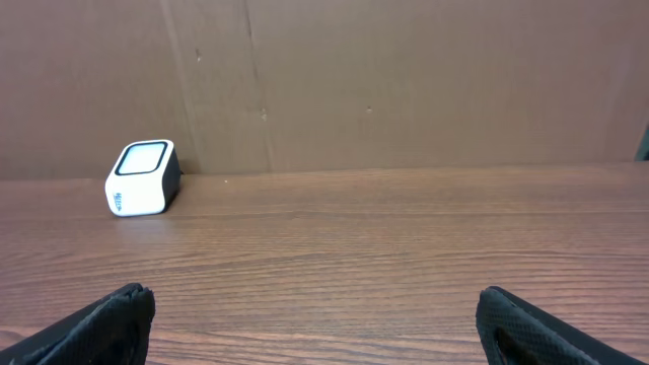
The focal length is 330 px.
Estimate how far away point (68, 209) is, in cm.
56.7
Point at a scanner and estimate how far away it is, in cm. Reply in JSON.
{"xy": [143, 177], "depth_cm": 50.9}
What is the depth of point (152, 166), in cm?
53.0
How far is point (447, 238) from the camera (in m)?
0.411
